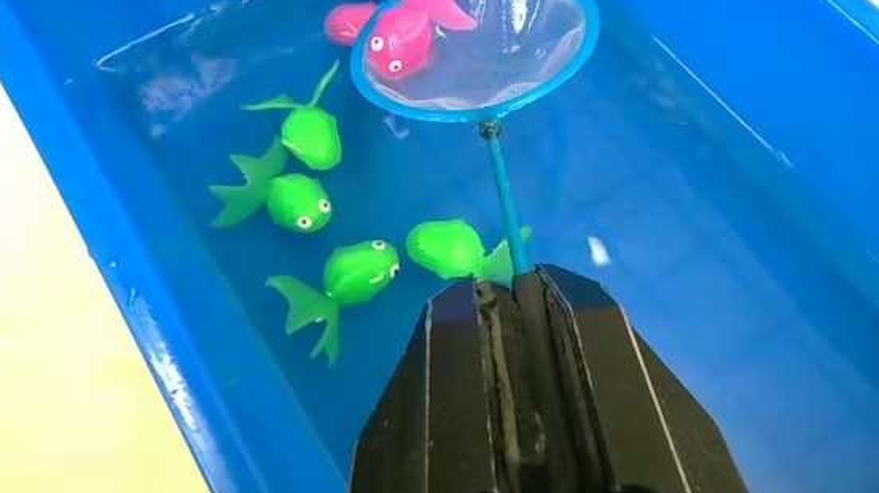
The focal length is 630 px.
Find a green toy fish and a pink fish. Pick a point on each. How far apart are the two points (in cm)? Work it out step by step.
Green toy fish: pixel (296, 201), depth ≈ 19.4 cm
Pink fish: pixel (402, 35), depth ≈ 18.7 cm
Offset in the image plane ≈ 5.9 cm
Depth offset = 19.4 − 18.7 = 0.7 cm
Total distance = √(offset in the image plane² + depth offset²) = √(5.9² + 0.7²) = 5.9 cm
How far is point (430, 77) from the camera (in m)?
0.184
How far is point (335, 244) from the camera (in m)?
0.200
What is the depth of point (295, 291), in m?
0.193
